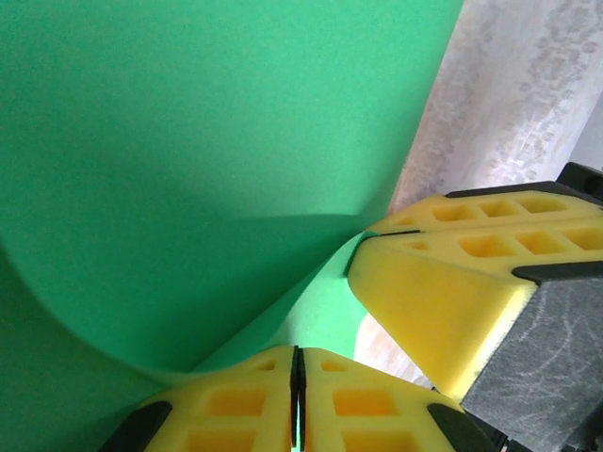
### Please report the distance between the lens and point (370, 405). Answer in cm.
7.2 cm

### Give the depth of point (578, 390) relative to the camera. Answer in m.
0.084 m

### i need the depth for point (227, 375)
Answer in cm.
7.4 cm

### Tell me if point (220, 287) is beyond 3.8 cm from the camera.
yes

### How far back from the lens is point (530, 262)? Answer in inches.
3.1 in

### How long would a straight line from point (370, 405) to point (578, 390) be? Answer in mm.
52 mm

